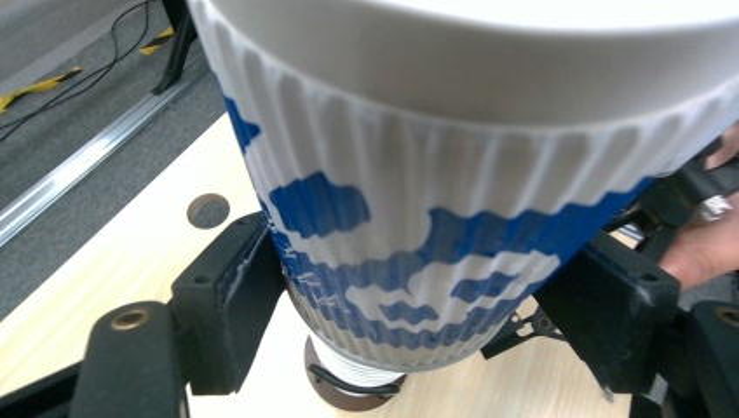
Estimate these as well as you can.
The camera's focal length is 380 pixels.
### Compute the norm of the vector from the spot at pixel [237, 199] to the spot at pixel [187, 316]. Give it in centimeters. Leave out the unit.
42.5

### how far away is the spot at pixel [47, 232] from the spot at pixel [666, 215]
Give it in centimeters. Leave out the unit.
140.4

### Using depth, how far is the spot at pixel [504, 373] from the spot at pixel [736, 225]? Give it in centimeters. Leave out the unit.
28.9

### how far away is the spot at pixel [666, 215] from the camera in this shot
Give it in centimeters. Leave out the unit.
15.3

### Is the camera more than 4.1 cm away from the spot at pixel [187, 316]? Answer yes or no.
Yes.

### What's the camera's distance to the spot at pixel [237, 199]? Give it in centimeters. Leave out the unit.
47.1

### What is the range offset of the spot at pixel [47, 232] behind the spot at pixel [504, 373]? Give it in centimeters. Leave out the unit.
68.5

